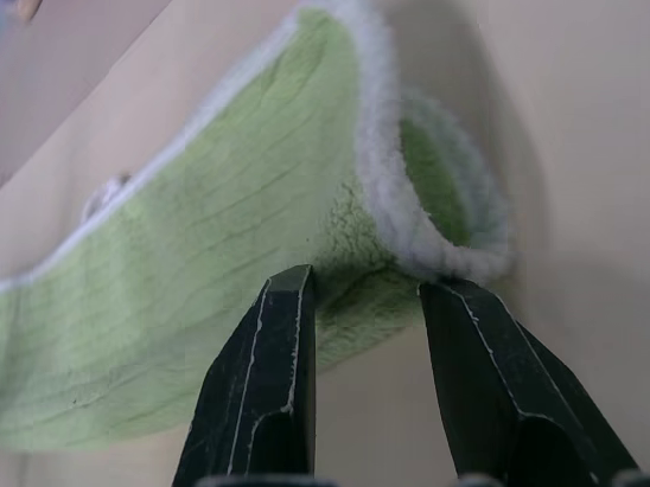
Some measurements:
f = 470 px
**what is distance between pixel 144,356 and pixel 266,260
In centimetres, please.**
7.2 centimetres

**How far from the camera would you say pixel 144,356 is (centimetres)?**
17.2 centimetres

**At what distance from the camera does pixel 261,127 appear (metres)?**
0.149 metres

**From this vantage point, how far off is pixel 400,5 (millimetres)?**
144 millimetres

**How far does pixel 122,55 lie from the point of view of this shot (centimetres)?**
31.4 centimetres

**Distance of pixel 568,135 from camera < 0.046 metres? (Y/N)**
N

